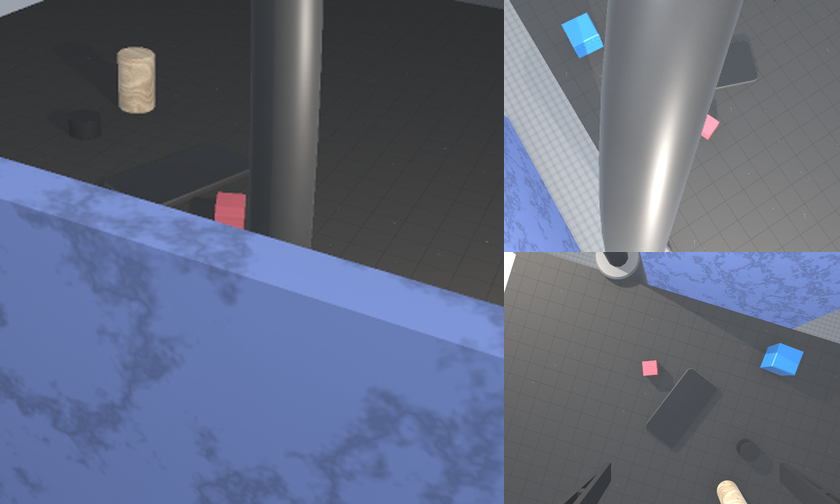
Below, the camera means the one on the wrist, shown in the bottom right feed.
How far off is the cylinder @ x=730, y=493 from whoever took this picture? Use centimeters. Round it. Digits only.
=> 33
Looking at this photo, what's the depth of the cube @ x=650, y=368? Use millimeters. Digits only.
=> 346
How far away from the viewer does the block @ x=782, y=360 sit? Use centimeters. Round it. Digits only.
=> 33
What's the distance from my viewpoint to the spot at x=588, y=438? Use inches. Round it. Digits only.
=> 15
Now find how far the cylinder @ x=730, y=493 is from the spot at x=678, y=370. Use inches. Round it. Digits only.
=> 10
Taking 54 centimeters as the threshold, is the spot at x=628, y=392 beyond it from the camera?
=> No.
